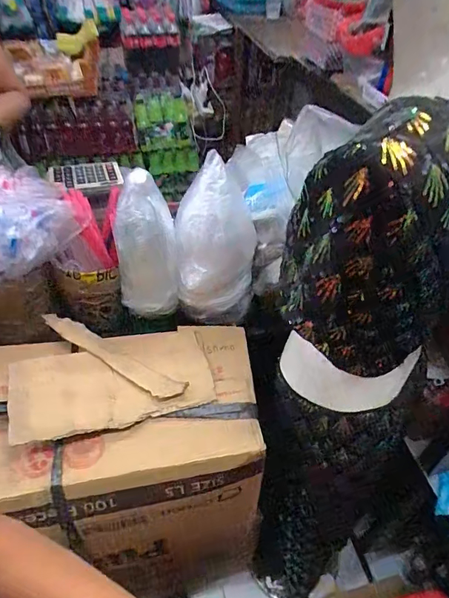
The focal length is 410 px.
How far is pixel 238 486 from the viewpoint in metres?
0.638

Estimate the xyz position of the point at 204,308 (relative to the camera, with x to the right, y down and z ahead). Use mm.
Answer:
(-37, 17, 771)

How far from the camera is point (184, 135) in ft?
6.231

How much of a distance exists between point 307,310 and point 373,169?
18.4 cm

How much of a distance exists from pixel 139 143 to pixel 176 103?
0.288 metres

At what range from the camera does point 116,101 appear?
183.0 centimetres

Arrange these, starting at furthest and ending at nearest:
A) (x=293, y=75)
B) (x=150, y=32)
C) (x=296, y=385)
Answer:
1. (x=150, y=32)
2. (x=293, y=75)
3. (x=296, y=385)

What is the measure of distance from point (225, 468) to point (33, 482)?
0.257m

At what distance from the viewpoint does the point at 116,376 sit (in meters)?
0.644

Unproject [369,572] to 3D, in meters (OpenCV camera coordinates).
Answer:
(0.403, 0.762, 1.152)

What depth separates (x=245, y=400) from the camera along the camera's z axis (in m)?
0.645

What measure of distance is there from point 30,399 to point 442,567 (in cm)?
113.0

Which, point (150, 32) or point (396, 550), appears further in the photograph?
point (150, 32)

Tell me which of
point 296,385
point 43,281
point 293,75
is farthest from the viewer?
point 293,75

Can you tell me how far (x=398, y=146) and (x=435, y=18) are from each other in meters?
0.148

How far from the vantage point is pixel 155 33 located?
1.577 m

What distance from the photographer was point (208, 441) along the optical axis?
0.594 metres

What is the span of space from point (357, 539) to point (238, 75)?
1624 millimetres

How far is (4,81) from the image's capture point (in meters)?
1.237

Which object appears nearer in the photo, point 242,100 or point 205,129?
point 242,100

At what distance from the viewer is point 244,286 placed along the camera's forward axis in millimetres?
773

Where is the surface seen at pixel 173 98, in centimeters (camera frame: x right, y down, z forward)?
(-20.8, -81.0, 167.4)

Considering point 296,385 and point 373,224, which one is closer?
point 373,224
